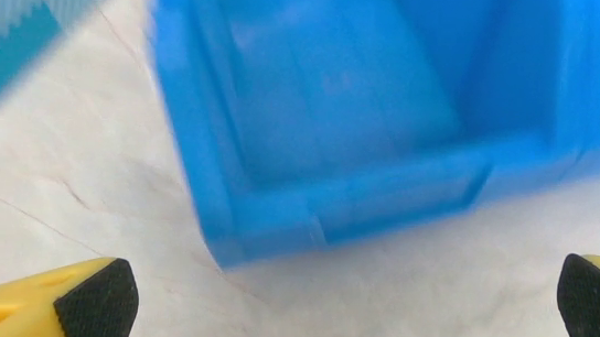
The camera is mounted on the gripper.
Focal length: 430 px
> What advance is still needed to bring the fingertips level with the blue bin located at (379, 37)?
0.226 meters
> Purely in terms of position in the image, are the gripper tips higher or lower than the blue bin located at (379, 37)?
Lower
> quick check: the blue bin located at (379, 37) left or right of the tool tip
Right
